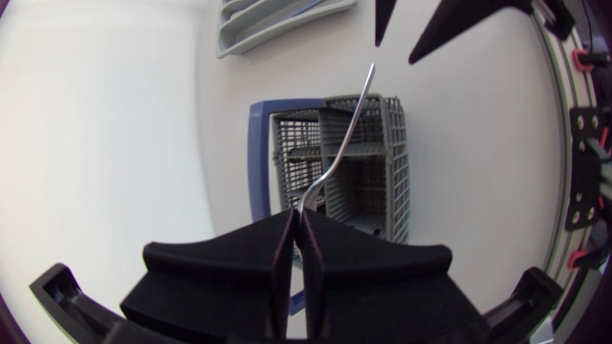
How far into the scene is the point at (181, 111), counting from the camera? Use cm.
64.2 cm

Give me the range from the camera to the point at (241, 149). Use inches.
20.9 in

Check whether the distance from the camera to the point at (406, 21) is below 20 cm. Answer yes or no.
no

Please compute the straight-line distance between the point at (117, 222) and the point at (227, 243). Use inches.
26.1 in

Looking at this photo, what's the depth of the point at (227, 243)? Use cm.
5.5 cm

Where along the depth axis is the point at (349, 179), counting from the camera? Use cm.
28.5 cm

